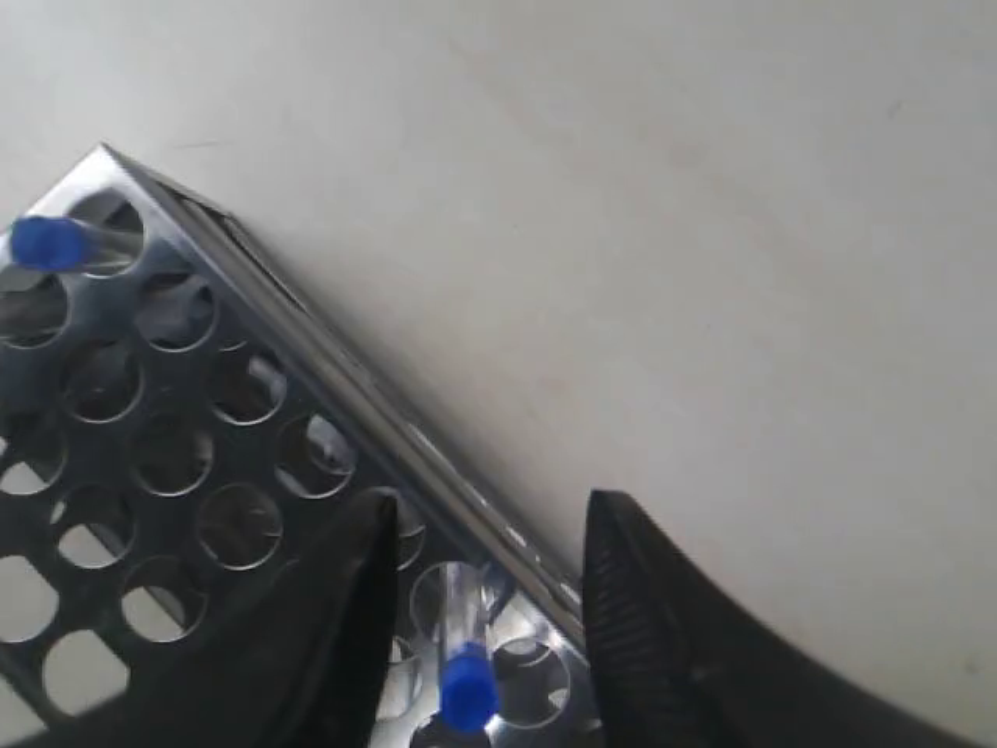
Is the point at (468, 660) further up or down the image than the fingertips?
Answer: down
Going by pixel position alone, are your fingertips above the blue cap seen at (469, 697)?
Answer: yes
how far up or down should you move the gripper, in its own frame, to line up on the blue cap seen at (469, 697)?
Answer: 4.8 cm down
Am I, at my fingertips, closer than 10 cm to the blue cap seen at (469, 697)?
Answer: yes
